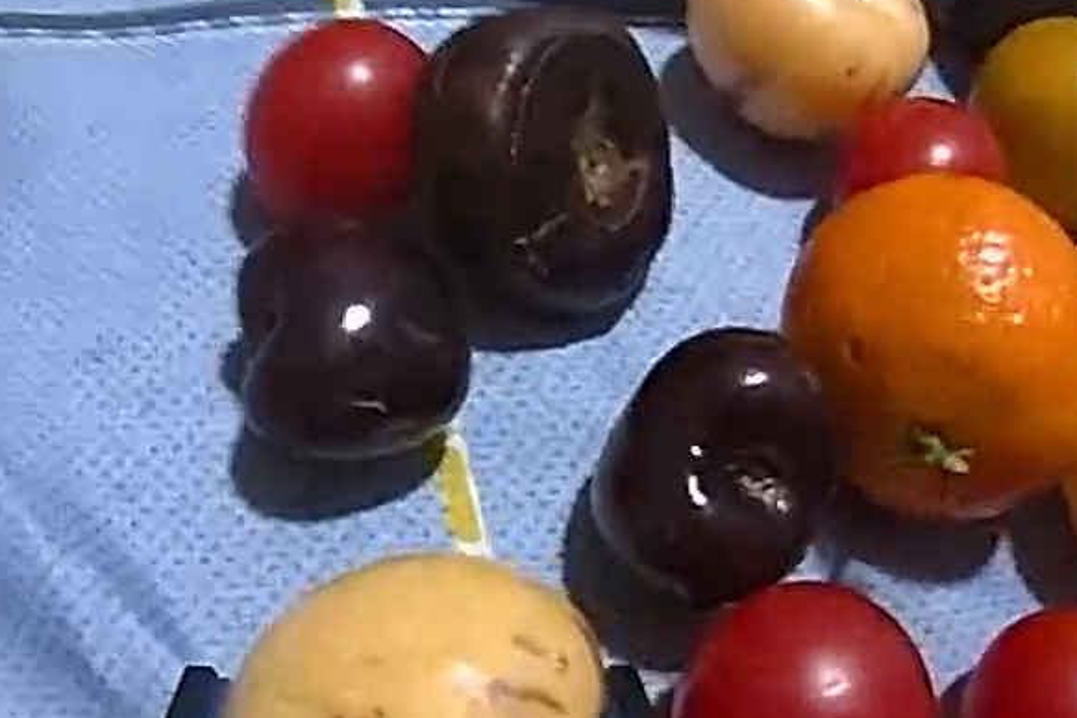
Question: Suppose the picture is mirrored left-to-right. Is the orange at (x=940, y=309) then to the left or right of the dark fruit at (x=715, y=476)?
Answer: left

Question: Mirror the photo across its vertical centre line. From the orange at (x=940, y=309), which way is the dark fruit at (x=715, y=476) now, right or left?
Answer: right

